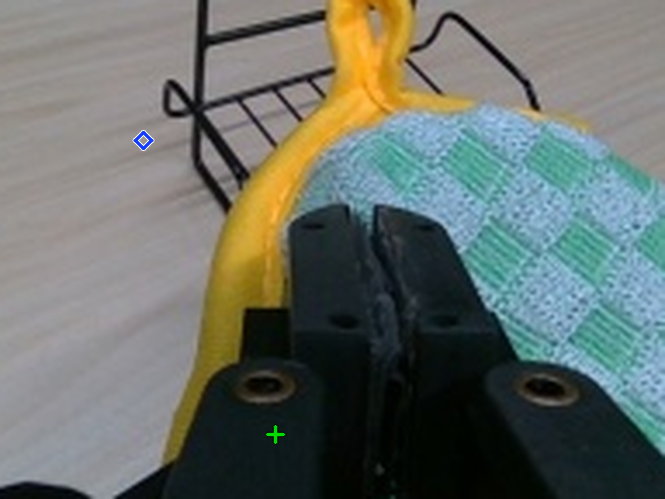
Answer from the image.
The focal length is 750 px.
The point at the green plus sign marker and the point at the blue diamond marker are 29.3 centimetres apart.
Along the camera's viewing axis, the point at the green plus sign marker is 6.5 centimetres out.
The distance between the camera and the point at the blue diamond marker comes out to 33.8 centimetres.
